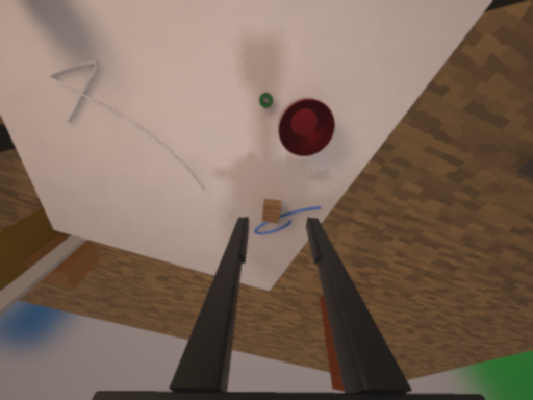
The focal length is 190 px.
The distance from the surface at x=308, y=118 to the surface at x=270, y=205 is 187 millimeters.
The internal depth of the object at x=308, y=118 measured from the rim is 43 millimeters.
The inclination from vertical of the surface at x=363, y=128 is 90 deg.
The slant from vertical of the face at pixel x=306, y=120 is 90 deg.
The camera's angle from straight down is 36 deg.
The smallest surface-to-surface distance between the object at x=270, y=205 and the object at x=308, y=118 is 129 millimeters.
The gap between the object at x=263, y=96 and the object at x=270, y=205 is 189 millimeters.
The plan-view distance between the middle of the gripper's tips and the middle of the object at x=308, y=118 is 36 millimeters.
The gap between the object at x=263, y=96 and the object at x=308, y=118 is 28 millimeters.
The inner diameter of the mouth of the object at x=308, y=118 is 84 millimeters.
